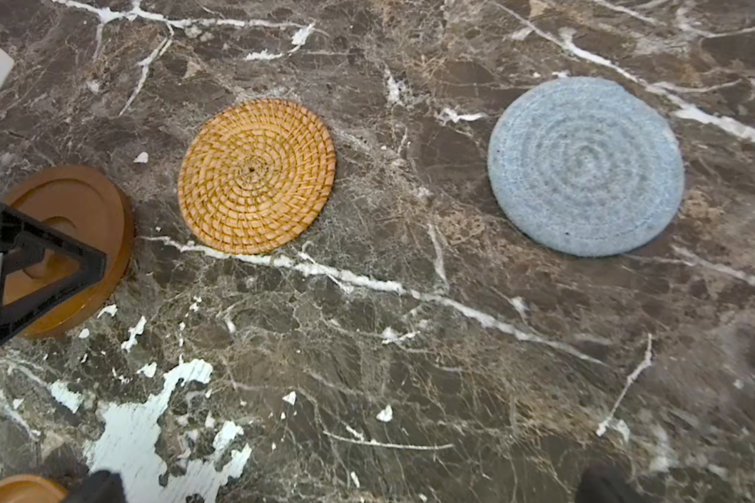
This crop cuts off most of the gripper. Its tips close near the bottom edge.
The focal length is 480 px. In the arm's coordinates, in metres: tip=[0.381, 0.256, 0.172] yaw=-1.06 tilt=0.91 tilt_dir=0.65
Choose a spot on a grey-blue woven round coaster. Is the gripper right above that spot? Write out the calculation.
Grey-blue woven round coaster: pixel (586, 162)
Where the gripper would land: (399, 470)
Offset right in the image ≈ 0.116 m
Offset up in the image ≈ 0.148 m
Image right, in the arm's axes = (cos(yaw), sin(yaw)) = (cos(-1.06), sin(-1.06)) = (0.489, -0.872)
Image up, in the arm's axes = (-sin(yaw), cos(yaw)) = (0.872, 0.489)
Move = offset right · image right + offset up · image up = 0.116 · (0.489, -0.872) + 0.148 · (0.872, 0.489) = (0.186, -0.029) m
Target = tip + move = (0.381, 0.256) + (0.186, -0.029) = (0.567, 0.227) m
Distance to move = √(0.186² + (-0.029)²) = 0.188 m
Lined up (within 0.02 m)? 0.188 ≥ 0.02, so no
